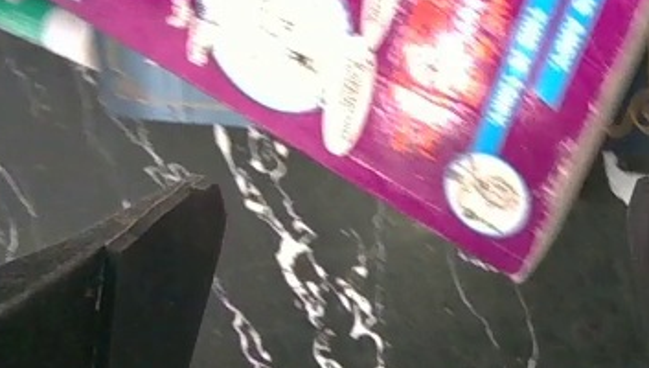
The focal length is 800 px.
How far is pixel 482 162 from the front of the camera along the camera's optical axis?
199 millimetres

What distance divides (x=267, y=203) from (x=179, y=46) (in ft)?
0.260

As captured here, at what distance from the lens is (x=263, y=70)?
0.229 m

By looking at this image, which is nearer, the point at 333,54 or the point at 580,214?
the point at 333,54

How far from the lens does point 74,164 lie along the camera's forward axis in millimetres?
361

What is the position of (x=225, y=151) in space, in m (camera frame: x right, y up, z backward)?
(-0.036, 0.013, -0.307)

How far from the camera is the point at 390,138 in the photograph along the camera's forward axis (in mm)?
212

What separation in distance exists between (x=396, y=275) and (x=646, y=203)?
153 mm

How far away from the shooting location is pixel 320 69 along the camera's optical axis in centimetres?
21.7

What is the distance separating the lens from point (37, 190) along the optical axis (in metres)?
0.381

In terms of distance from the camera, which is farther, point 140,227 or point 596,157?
point 596,157

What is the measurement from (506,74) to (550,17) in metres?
0.019

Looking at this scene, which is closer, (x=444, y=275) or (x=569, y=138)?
(x=569, y=138)

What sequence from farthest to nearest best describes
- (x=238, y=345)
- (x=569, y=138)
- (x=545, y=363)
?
(x=238, y=345)
(x=545, y=363)
(x=569, y=138)

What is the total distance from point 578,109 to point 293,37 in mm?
81

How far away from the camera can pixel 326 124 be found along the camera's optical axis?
22.4cm

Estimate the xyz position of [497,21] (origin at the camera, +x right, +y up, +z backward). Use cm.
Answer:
(4.0, 3.8, -17.9)

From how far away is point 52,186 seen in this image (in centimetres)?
37.5

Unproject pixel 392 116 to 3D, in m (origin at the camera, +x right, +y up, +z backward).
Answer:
(0.018, 0.018, -0.209)

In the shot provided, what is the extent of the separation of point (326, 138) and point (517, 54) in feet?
0.216

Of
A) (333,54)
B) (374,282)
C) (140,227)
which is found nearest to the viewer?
(140,227)

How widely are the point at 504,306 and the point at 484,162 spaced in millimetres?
78

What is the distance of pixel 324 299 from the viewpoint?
30.4cm
